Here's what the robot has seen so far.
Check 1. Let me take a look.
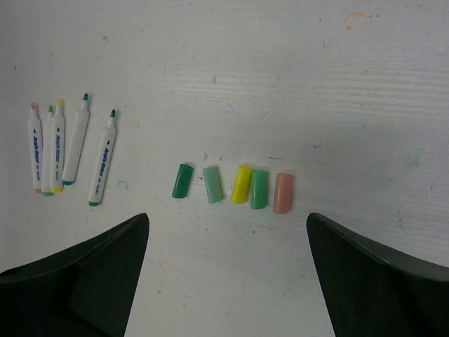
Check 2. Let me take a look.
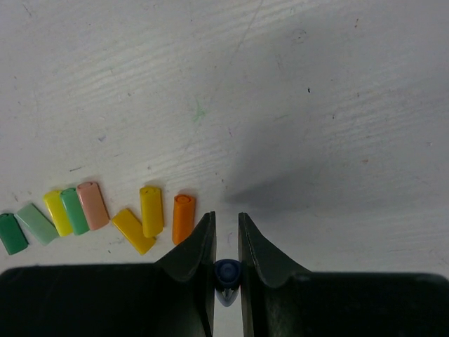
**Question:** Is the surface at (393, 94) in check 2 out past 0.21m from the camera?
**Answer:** no

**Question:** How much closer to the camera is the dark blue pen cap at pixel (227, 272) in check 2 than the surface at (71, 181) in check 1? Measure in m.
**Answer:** 0.219m

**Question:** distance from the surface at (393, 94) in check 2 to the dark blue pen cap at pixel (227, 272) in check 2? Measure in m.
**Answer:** about 0.104m

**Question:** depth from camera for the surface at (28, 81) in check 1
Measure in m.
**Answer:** about 0.333m

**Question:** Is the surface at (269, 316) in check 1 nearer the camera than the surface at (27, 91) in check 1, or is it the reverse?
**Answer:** the surface at (269, 316) in check 1

